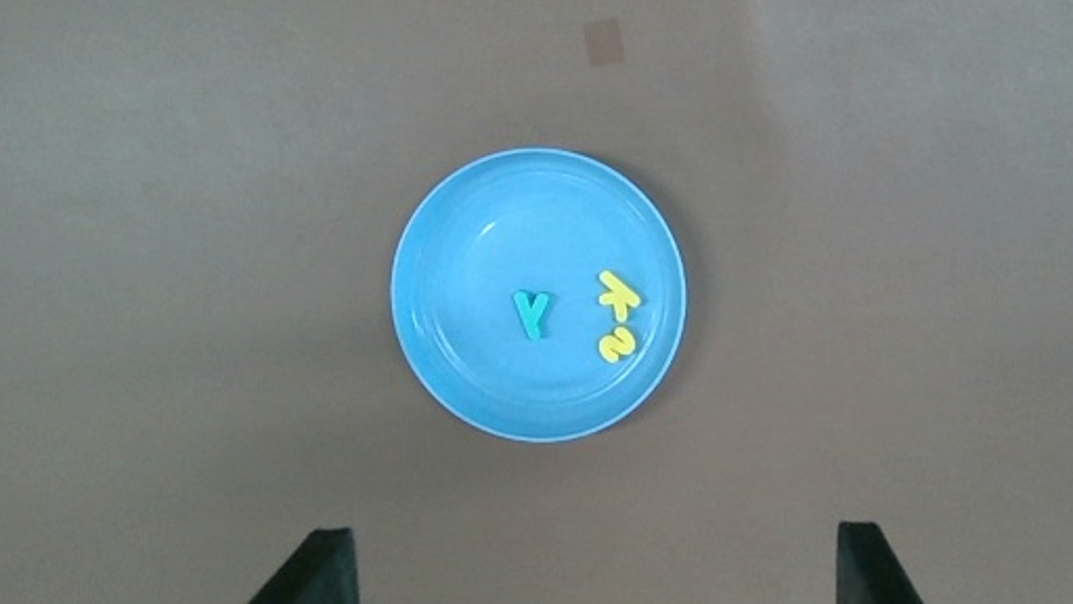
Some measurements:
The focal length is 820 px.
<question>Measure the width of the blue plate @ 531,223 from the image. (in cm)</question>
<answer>Around 19.6cm</answer>
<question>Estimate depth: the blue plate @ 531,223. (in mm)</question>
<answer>Around 556mm</answer>
